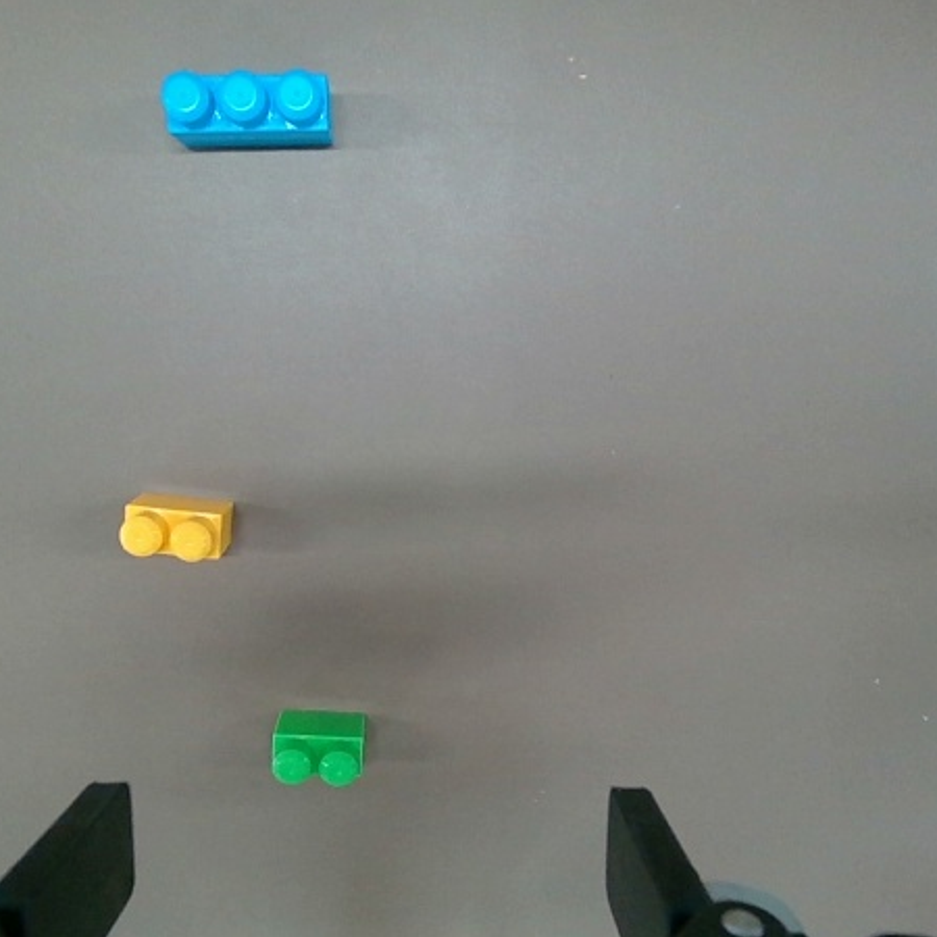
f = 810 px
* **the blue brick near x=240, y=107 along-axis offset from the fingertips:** 13 in
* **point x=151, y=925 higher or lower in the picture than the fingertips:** lower
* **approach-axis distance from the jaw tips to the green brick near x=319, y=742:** 15 in
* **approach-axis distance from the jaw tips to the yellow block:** 14 in
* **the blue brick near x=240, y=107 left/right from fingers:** left 4 in
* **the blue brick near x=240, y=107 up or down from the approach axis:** up
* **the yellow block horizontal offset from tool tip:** left 6 in
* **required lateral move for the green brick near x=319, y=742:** left
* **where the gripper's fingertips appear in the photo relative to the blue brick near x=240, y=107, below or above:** below
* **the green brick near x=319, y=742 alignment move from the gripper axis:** left 3 in, then down 6 in
